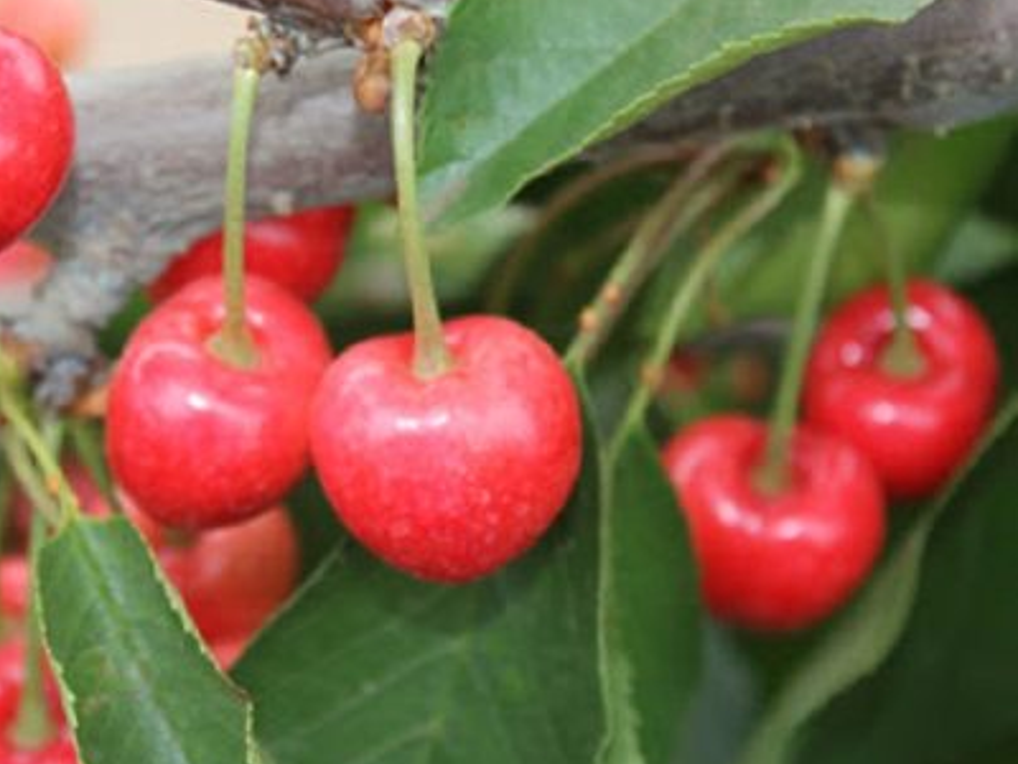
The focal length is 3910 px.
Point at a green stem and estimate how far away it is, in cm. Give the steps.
Location: (413, 220)
Endpoints: (398, 44), (428, 378)
Size in pixels = sqrt((428 - 398)^2 + (378 - 44)^2) = 335 px
Physical size ≈ 2.8 cm
Distance = focal length * physical size / size in pixels = 3910 * 2.8 / 335 = 32.7 cm
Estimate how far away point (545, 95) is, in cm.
32.3
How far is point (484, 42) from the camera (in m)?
0.33
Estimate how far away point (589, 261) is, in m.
0.43
